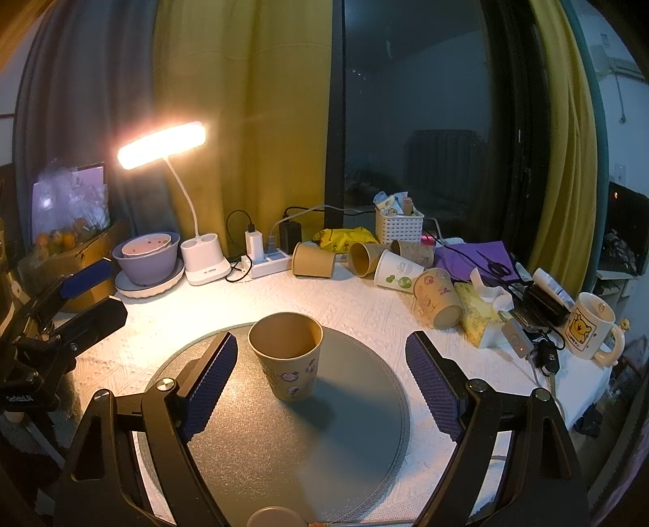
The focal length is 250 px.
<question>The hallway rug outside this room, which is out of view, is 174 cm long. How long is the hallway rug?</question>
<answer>The hallway rug is 174 cm long.</answer>
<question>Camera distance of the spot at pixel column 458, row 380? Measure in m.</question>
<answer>The distance between the lens and the spot at pixel column 458, row 380 is 0.072 m.</answer>
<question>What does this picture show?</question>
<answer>A robot gripper faces a paper cup on a round grey mat, on a white-covered table cluttered with more cups, cables and a lamp in front of curtains and a dark window.</answer>
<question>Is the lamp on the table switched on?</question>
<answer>Yes, it's on.</answer>
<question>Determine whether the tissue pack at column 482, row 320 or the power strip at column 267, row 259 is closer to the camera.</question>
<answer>Looking at the tissue pack at column 482, row 320 and the power strip at column 267, row 259, what sits nearer the lens is the tissue pack.</answer>
